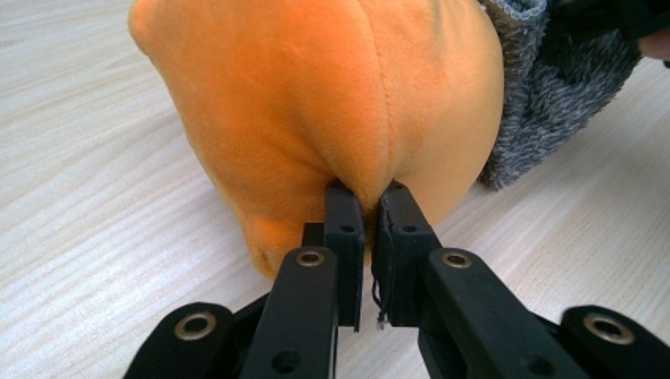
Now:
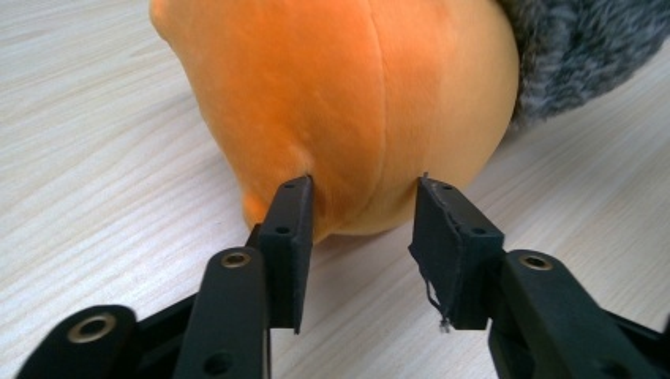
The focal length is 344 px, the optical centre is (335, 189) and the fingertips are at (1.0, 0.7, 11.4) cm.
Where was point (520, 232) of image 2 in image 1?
[489, 245]
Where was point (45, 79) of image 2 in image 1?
[14, 91]
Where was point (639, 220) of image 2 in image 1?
[598, 232]
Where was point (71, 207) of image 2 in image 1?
[41, 225]
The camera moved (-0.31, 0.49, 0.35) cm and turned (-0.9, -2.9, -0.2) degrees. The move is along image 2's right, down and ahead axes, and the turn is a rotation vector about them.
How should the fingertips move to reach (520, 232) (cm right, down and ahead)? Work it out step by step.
Same point in image 1: (489, 245)
Lens distortion: small
Corrected for the turn = (489, 245) rotated by (0.9, 2.9, 0.2) degrees = (510, 241)
Disparity in x = 510 - 520 = -10 px
Pixels from centre = 510 - 335 = 175 px
Depth = (focal length * move right - pixels from centre * move ahead) / disparity = (344 * (-0.31) - 175 * 0.35) / (-10) = (-106.64 - 61.25) / (-10) = -167.89 / (-10) = 16.8 cm
Right of the camera = (x - centre x) * depth / focal length = (520 - 335) * 16.8 / 344 = 9.0 cm
Down from the camera = (y - centre y) * depth / focal length = (232 - 189) * 16.8 / 344 = 2.1 cm
From the fingertips = (right, down, depth) - fingertips = (9.0, 2.1, 16.8) - (1.0, 0.7, 11.4) = (8.0, 1.4, 5.4) cm
If I closed now, would that point be between the fingertips? no
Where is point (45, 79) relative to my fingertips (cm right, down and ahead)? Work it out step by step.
Same point in image 1: (14, 91)
Lens distortion: small
Corrected for the turn = (14, 91) rotated by (0.9, 2.9, 0.2) degrees = (44, 89)
Disparity in y = 89 - 79 = 10 px
Pixels from centre = 89 - 189 = -100 px
Depth = (focal length * move down - pixels from centre * move ahead) / disparity = (344 * 0.49 - (-100) * 0.35) / 10 = (168.56 - (-35)) / 10 = 203.56 / 10 = 20.4 cm
Right of the camera ≈ -17.4 cm
Down from the camera ≈ -6.6 cm
From the fingertips = (right, down, depth) - fingertips = (-17.4, -6.6, 20.4) - (1.0, 0.7, 11.4) = (-18.4, -7.3, 9.0) cm
If I closed now, would that point be between the fingertips? no
